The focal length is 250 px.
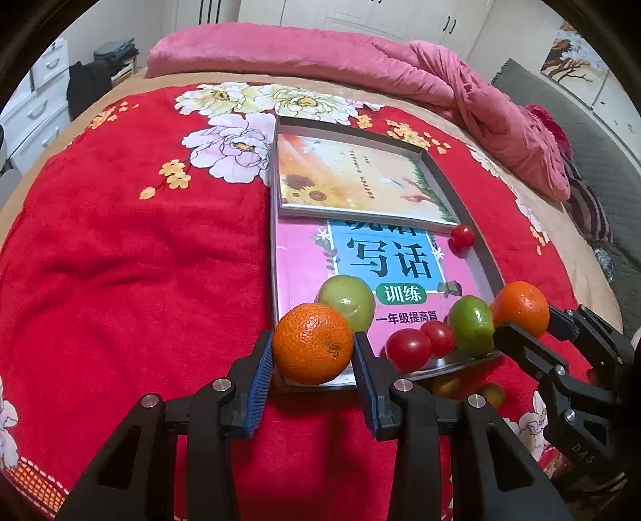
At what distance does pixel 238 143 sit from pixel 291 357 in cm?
26.1

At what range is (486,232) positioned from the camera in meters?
0.284

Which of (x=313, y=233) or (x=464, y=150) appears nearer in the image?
(x=313, y=233)

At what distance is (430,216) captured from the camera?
25.2cm

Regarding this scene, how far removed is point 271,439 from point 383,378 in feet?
0.294

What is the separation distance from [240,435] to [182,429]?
0.020 m

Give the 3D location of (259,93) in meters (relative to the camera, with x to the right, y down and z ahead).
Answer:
(-0.096, -0.310, 0.333)

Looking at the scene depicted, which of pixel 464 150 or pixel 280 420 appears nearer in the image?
pixel 280 420

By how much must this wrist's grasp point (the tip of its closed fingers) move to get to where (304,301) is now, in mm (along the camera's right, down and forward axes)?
(-8, -16, 47)

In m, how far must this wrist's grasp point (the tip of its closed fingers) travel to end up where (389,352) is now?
0.055

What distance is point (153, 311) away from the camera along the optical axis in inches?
5.91

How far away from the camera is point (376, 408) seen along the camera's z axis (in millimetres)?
71

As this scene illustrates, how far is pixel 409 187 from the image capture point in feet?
0.921

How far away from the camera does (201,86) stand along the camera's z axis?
31.1 centimetres

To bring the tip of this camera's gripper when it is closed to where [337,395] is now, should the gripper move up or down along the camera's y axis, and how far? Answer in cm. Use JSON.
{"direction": "down", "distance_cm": 4.5}

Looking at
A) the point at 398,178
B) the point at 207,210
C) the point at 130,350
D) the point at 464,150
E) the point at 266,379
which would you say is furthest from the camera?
the point at 464,150

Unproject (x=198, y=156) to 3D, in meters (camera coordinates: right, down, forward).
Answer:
(-0.127, -0.127, 0.224)

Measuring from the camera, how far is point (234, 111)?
28.8 centimetres

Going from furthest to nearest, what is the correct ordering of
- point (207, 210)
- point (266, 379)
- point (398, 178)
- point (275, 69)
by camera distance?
point (275, 69) > point (398, 178) > point (207, 210) > point (266, 379)

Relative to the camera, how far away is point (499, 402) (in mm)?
157

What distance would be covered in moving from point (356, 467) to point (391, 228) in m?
0.215

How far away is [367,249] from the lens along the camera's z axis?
21.7cm

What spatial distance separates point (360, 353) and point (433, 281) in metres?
0.151

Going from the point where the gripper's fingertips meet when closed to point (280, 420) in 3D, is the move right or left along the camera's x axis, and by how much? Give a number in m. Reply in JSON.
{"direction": "left", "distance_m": 0.022}

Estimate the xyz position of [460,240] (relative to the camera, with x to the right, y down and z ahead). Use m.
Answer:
(0.162, -0.038, 0.241)

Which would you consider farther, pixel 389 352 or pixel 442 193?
pixel 442 193
